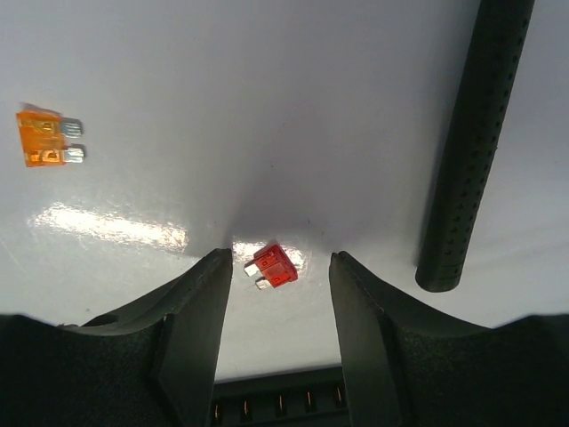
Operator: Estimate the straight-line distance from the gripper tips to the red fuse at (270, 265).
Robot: 0.6cm
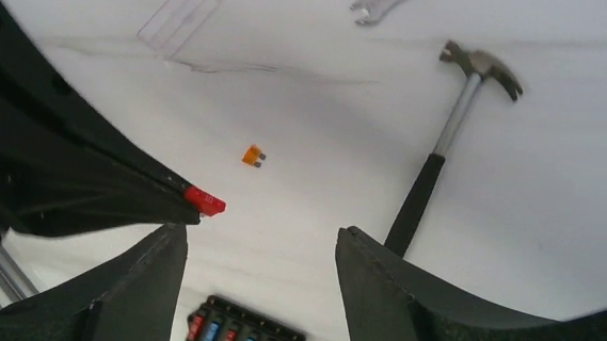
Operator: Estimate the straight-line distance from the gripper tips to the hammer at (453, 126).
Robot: 29.2cm
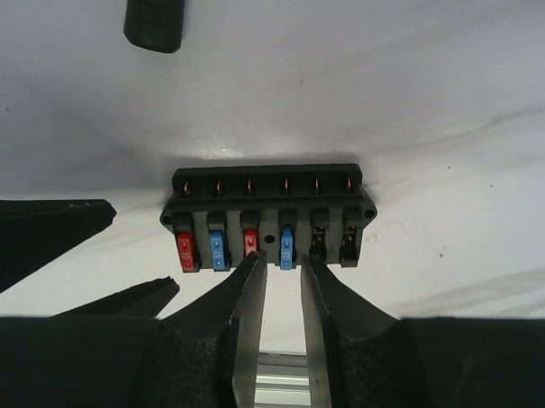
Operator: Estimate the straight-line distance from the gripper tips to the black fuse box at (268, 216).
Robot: 2.4cm
